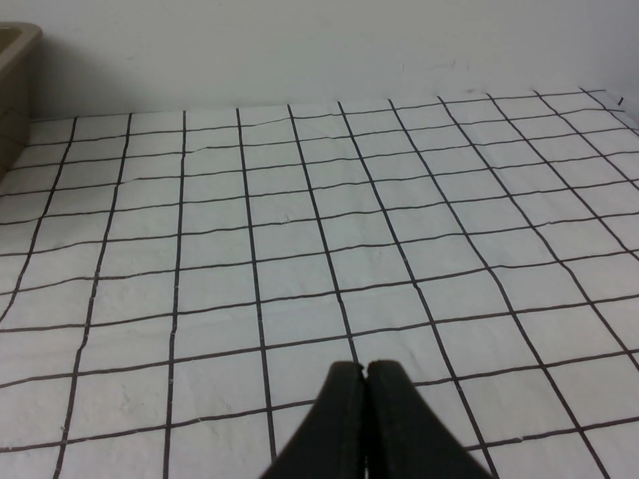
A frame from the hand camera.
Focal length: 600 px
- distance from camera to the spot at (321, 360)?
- The spot at (321, 360) sits about 0.319 meters away.
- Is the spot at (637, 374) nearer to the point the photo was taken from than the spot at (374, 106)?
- yes
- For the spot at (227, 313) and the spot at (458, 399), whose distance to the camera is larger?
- The spot at (227, 313) is the farther one.
